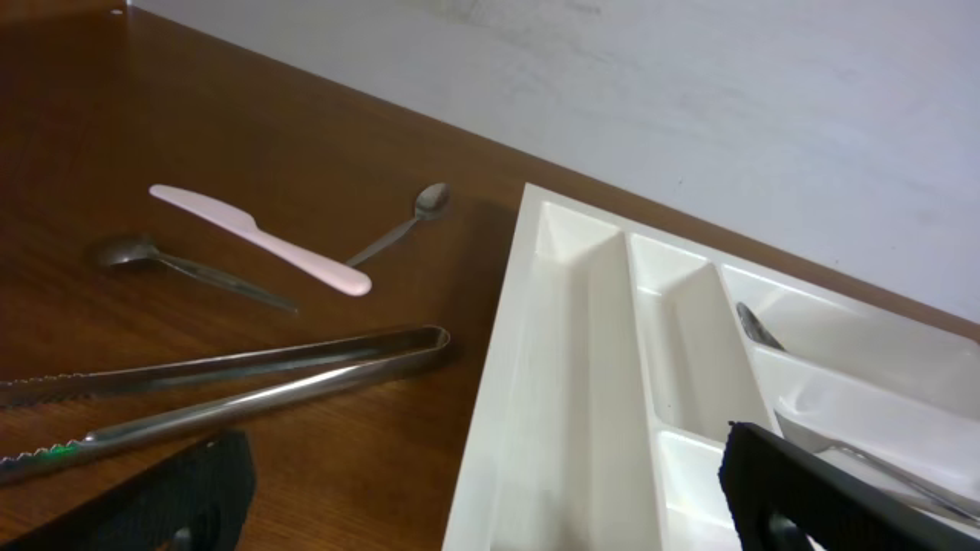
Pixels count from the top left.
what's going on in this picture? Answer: a gripper's two black fingers reach into view over a brown wooden surface with metal tongs, spoons, a pink knife and a white divided tray holding some more utensils.
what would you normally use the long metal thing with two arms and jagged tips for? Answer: those are tongs, used for gripping and lifting food.
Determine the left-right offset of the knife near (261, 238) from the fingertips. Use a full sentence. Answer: The off-center distance of the knife near (261, 238) from the gripper centerline is 6.4 inches left.
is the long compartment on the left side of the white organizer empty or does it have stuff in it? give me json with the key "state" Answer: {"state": "empty"}
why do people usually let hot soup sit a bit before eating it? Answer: so it cools down enough not to burn their mouth.
